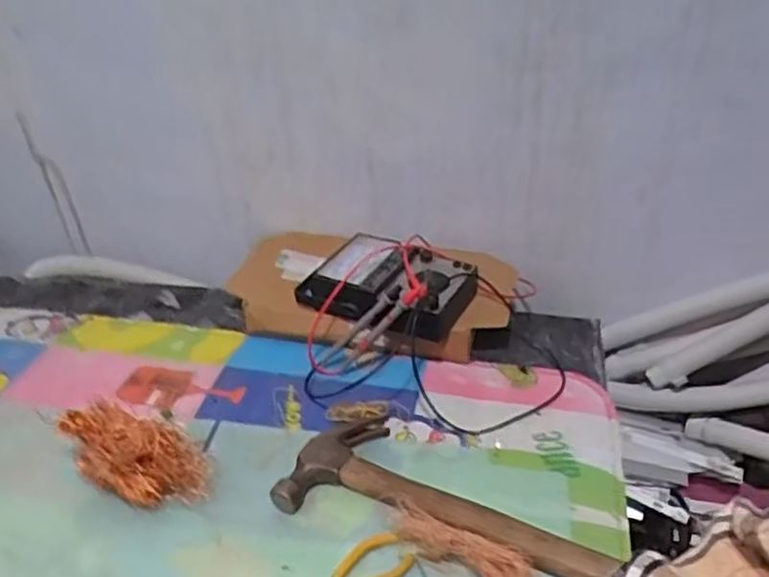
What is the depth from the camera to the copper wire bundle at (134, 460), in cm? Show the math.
Edges: (58, 426), (211, 482)
Physical span parallel to the image plane ≈ 14.8 cm
Span in pixels = √((211 − 58)² + (482 − 426)²) = 163 px
Focal length ≈ 700 px
Distance from the camera = focal length × physical span / span in pixels = 700 × 14.8 / 163 = 63.6 cm
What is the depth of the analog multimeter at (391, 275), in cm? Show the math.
Edges: (317, 267), (464, 310)
Physical span parallel to the image plane ≈ 17.3 cm
Span in pixels = √((464 − 317)² + (310 − 267)²) = 153 px
Distance from the camera = focal length × physical span / span in pixels = 700 × 17.3 / 153 = 79.2 cm
